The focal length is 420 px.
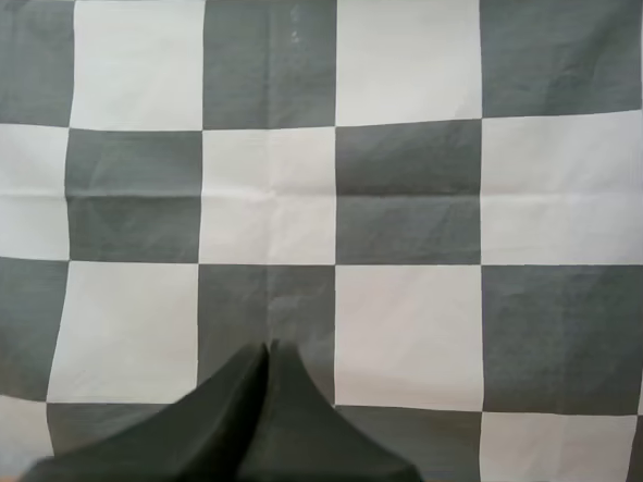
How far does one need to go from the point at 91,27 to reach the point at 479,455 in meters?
0.648

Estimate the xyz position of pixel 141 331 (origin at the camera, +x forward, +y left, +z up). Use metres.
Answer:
(0.467, 0.200, -0.101)

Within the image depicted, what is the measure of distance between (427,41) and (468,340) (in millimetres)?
328

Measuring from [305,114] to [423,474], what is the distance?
0.415m

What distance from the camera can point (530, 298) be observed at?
0.443 metres

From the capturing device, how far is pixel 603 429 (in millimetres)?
440

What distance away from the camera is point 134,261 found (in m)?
0.471

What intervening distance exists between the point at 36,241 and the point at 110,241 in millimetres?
85

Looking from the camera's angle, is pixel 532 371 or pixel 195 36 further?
pixel 195 36

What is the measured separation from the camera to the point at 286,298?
466 mm

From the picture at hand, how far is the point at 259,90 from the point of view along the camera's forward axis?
47.6 cm

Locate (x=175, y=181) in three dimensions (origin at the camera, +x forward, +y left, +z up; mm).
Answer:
(472, 164, 67)

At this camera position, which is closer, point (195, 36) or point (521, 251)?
point (521, 251)

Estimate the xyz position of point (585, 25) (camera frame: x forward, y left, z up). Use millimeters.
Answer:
(443, -278, 227)

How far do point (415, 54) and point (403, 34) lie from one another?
2.8cm

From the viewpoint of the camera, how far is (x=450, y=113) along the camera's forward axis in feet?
1.494

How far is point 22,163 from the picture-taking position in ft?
1.553

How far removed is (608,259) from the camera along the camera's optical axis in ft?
1.425

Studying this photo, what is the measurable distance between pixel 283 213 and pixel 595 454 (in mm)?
421

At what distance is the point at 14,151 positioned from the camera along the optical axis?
1.554 feet

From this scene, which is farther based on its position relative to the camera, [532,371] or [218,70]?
[218,70]
